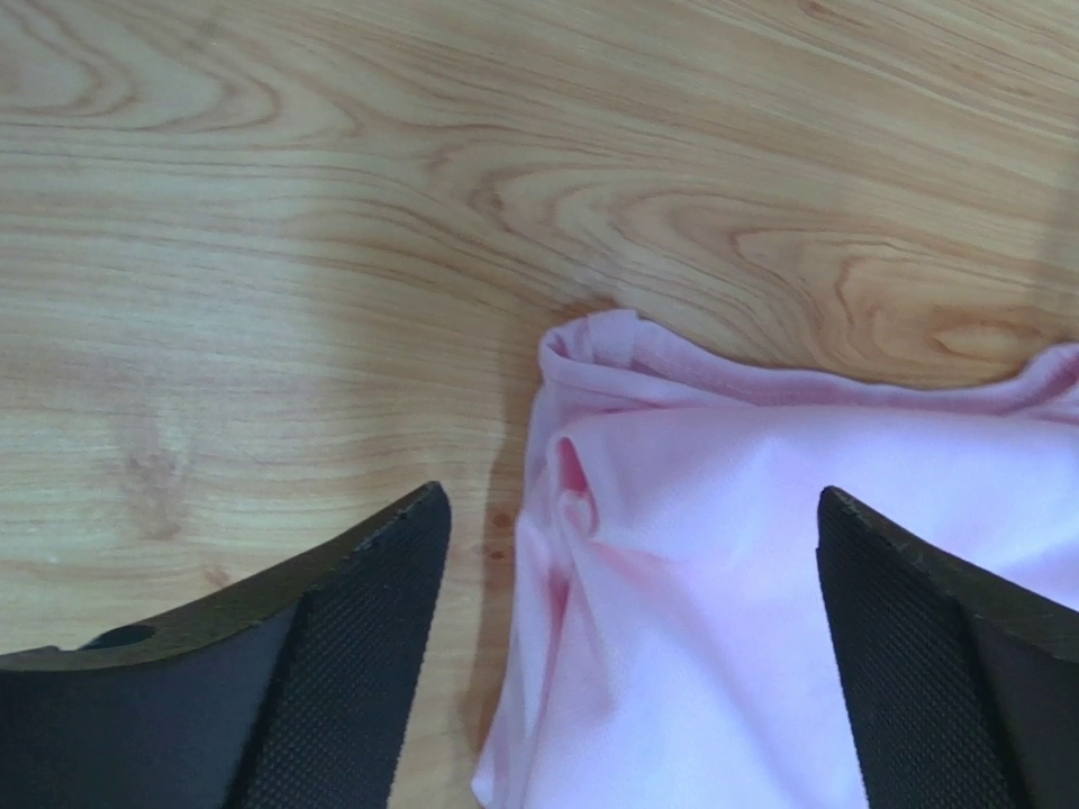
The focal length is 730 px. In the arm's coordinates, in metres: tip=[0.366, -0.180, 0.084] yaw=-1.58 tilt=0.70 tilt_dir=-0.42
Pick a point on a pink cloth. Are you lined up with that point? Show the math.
Pink cloth: pixel (672, 703)
Where the gripper would land, going straight down: (577, 443)
Offset right in the picture ≈ 0.026 m
Offset up in the picture ≈ -0.079 m
Picture right, in the arm's axes = (cos(yaw), sin(yaw)) = (cos(-1.58), sin(-1.58)) = (-0.009, -1.000)
Picture up, in the arm's axes = (-sin(yaw), cos(yaw)) = (1.000, -0.009)
Move = offset right · picture right + offset up · picture up = 0.026 · (-0.009, -1.000) + (-0.079) · (1.000, -0.009) = (-0.079, -0.025) m
New position = tip + move = (0.366, -0.180) + (-0.079, -0.025) = (0.287, -0.205) m
Length of the move = √((-0.079)² + (-0.025)²) = 0.083 m
Lined up (within 0.02 m)? 0.083 ≥ 0.02, so no
